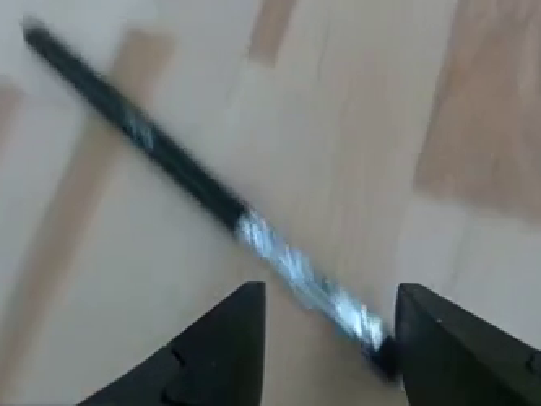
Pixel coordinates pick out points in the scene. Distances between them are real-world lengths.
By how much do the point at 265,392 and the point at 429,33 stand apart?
105 mm

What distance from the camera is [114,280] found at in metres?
0.130

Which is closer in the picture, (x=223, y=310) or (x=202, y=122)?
(x=223, y=310)

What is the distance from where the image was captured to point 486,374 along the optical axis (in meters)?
0.066

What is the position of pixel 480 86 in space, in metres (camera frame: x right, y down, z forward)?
(0.056, -0.031, 0.141)

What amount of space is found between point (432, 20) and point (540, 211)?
0.060m

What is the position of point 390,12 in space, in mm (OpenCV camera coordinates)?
(34, -54, 149)

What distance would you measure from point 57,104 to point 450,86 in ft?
0.350

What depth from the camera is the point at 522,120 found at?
13.7 centimetres

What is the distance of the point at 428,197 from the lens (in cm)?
13.3

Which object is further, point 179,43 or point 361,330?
point 179,43

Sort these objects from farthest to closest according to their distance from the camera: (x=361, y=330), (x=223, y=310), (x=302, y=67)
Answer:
1. (x=302, y=67)
2. (x=361, y=330)
3. (x=223, y=310)

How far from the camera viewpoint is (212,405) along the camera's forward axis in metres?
0.061

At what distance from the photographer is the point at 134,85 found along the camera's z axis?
14.6 centimetres

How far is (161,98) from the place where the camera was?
14.5cm

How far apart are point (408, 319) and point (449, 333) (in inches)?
0.60

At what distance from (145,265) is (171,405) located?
0.245ft

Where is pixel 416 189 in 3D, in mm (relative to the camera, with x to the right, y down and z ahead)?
(37, -3, 133)

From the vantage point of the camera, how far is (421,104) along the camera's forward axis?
0.140 m

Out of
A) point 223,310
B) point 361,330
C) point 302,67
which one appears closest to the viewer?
point 223,310

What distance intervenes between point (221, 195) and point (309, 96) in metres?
0.037

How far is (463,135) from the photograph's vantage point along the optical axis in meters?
0.137
